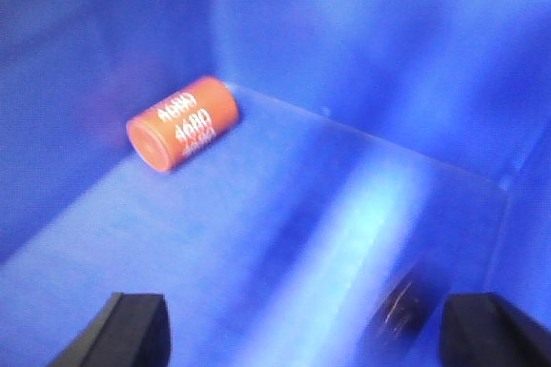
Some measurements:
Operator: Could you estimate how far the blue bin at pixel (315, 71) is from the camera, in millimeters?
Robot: Around 415 mm
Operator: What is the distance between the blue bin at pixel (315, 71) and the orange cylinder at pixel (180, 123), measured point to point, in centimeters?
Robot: Around 12.4 cm
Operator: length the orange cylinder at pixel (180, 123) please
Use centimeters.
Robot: Around 8.9 cm
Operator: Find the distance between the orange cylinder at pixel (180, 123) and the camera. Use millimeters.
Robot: Around 389 mm
